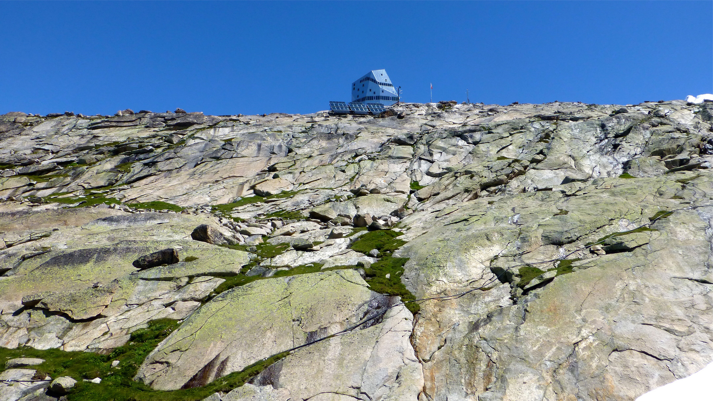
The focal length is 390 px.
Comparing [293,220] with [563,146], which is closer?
[293,220]

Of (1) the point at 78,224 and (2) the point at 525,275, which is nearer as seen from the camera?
(2) the point at 525,275

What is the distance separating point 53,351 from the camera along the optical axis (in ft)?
58.9

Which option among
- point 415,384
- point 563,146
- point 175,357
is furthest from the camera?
point 563,146

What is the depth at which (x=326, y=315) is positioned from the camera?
18109 mm

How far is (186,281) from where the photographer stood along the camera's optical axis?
22.9m

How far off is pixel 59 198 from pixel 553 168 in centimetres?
5677

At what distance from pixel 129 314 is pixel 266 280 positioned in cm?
715

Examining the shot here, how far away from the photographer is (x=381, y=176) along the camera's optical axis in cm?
4719

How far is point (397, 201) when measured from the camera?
38.8 meters

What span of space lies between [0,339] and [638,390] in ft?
87.6

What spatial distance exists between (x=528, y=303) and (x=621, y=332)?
3.35 metres

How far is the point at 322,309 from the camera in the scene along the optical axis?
18.4m

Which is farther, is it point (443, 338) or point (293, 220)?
point (293, 220)

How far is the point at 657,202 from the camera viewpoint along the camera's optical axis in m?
23.3

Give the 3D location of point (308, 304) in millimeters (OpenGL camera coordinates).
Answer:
(-2340, -5068, -18922)

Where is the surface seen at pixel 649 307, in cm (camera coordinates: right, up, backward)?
(1141, -419, -1515)

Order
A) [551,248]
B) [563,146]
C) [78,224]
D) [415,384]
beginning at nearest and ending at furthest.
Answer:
[415,384] → [551,248] → [78,224] → [563,146]

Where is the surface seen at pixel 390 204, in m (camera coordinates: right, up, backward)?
(3.30, -0.38, -38.19)

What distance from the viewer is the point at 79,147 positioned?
68062 mm

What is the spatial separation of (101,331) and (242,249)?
33.2ft

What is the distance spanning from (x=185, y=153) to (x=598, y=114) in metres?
61.1

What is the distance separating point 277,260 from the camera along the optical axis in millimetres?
25609
